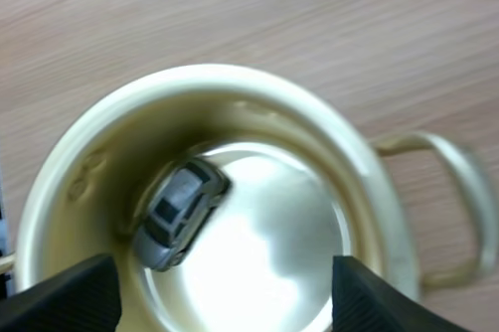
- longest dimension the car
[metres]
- Approximately 0.068 metres.
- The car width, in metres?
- Probably around 0.031 metres.
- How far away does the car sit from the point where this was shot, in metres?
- 0.202 metres or so.
